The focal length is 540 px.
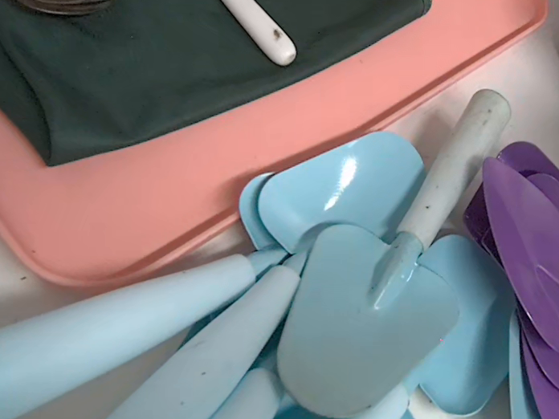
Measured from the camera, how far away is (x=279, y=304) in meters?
0.227

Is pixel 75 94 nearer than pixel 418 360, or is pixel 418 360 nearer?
pixel 418 360

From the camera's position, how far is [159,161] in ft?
0.938

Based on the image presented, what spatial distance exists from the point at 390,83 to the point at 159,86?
130 millimetres

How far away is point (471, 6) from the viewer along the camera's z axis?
38.2 cm

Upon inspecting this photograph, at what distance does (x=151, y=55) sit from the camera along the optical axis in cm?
30.9

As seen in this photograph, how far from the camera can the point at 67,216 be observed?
0.268 metres

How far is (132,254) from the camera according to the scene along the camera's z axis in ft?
0.863

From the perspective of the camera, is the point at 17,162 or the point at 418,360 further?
the point at 17,162

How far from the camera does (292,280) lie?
23.6cm

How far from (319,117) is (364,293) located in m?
0.106

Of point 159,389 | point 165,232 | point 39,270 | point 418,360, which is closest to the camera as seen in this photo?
point 159,389

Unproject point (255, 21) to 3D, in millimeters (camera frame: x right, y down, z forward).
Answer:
(-10, -99, 320)

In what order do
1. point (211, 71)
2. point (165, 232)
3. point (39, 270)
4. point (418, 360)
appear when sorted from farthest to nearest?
point (211, 71) > point (165, 232) > point (39, 270) > point (418, 360)

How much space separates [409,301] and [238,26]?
0.179m

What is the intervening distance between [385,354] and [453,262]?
73mm

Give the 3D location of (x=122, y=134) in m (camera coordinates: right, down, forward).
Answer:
(-0.066, -0.032, 0.278)

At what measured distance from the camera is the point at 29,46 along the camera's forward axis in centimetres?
29.4

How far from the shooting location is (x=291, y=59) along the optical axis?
31.8 centimetres

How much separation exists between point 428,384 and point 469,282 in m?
0.058

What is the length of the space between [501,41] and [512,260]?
0.624 ft

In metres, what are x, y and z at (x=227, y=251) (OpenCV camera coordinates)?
(-0.021, 0.018, 0.270)

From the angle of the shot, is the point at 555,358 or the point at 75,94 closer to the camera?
the point at 555,358
